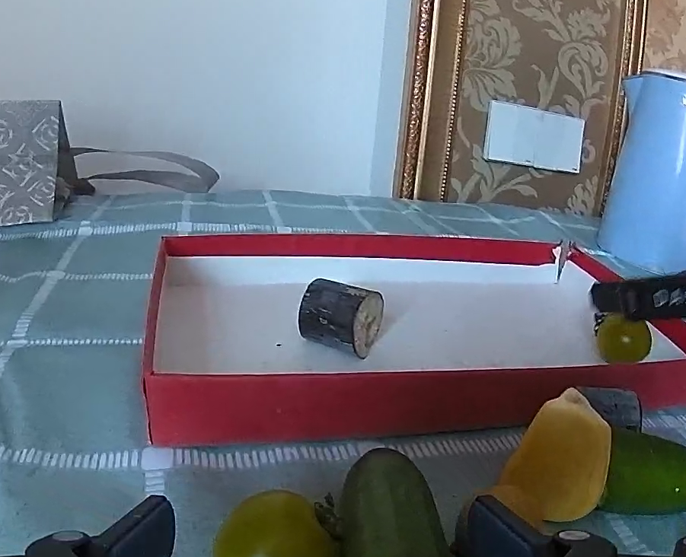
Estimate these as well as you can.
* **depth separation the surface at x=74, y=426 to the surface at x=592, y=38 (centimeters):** 57.0
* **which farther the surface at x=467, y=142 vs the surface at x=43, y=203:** surface at x=467, y=142
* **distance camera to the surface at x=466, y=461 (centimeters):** 23.0
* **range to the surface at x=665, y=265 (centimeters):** 57.1
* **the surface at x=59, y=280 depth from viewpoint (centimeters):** 37.3
